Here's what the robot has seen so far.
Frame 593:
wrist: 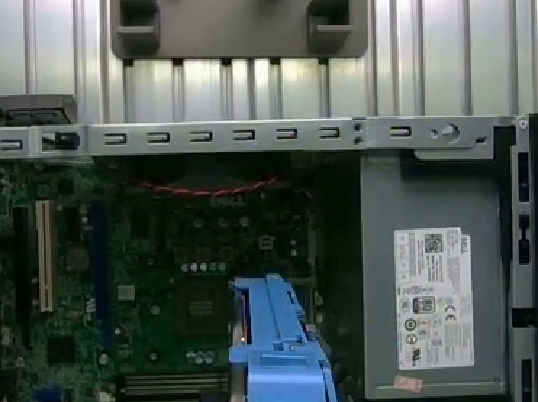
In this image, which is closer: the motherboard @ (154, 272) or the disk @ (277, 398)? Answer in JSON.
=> {"estimate": "disk"}
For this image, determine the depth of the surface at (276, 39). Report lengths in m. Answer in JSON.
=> {"estimate_m": 0.464}
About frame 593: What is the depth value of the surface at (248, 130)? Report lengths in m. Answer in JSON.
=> {"estimate_m": 0.296}
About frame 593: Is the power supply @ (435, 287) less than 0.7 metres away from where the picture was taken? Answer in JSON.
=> {"estimate": true}
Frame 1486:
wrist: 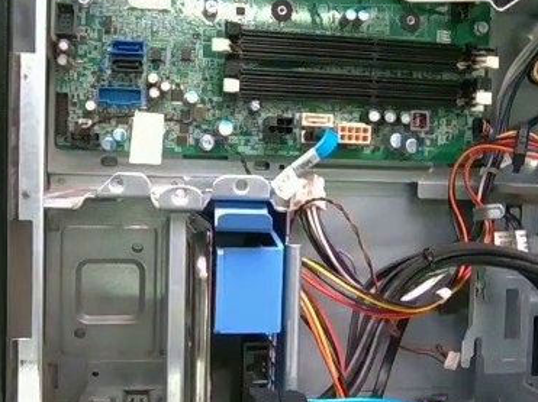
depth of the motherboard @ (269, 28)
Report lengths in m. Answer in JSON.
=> {"estimate_m": 0.313}
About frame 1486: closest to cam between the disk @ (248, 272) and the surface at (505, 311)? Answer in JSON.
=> {"estimate": "disk @ (248, 272)"}
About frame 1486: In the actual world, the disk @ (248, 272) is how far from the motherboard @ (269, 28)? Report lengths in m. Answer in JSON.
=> {"estimate_m": 0.182}
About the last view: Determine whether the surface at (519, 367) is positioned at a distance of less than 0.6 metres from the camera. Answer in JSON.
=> {"estimate": true}
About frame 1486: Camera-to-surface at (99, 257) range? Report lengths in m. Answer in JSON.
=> {"estimate_m": 0.314}
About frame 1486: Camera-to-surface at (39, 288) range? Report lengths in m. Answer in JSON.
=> {"estimate_m": 0.152}
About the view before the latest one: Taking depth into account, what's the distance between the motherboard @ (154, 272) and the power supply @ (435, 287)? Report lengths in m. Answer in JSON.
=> {"estimate_m": 0.220}
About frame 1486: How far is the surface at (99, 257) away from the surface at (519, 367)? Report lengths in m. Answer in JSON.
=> {"estimate_m": 0.232}
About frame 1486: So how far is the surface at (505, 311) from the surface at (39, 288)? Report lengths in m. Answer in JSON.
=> {"estimate_m": 0.242}
